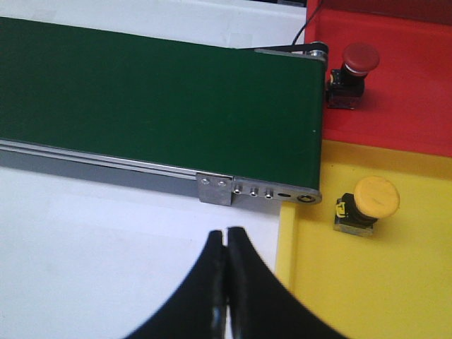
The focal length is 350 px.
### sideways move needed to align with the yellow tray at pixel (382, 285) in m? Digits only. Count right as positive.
0.147

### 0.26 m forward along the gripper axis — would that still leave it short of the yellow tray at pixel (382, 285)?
no

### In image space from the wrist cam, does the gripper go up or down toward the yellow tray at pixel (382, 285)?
down

